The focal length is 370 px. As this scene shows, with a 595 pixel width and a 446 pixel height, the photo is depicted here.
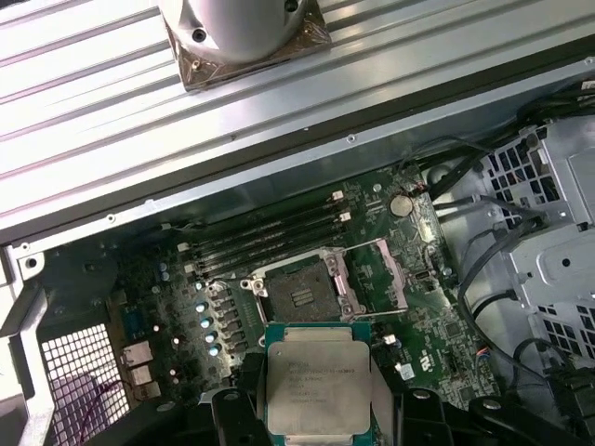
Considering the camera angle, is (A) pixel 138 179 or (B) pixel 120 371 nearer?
(B) pixel 120 371

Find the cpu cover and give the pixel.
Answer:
[395,277]

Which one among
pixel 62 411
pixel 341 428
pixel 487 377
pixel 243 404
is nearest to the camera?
pixel 243 404

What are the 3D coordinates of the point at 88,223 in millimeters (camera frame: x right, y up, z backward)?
(-113, 2, -201)

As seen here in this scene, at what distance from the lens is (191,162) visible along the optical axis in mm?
374

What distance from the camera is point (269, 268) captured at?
343 mm

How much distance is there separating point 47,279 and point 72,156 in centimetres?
20.6

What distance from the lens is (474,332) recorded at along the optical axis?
0.330 meters

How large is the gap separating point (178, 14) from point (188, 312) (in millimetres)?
274

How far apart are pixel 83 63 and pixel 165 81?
9.2 centimetres

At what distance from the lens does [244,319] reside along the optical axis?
0.341 metres

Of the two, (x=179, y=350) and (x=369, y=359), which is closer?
(x=369, y=359)

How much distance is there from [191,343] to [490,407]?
0.935ft

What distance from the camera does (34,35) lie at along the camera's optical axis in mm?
389

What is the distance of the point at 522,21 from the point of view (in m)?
0.369

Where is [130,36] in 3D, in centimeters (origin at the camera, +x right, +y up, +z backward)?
(-17.6, 20.3, -39.0)

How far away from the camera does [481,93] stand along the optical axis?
0.201m

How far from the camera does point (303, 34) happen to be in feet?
1.219
